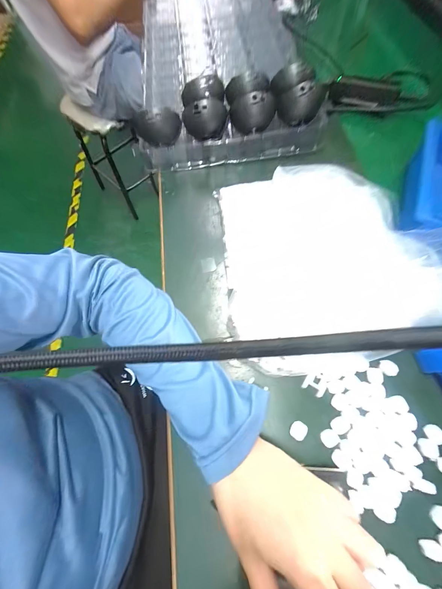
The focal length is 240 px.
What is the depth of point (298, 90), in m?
0.34
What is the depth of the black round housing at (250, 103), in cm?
37.4
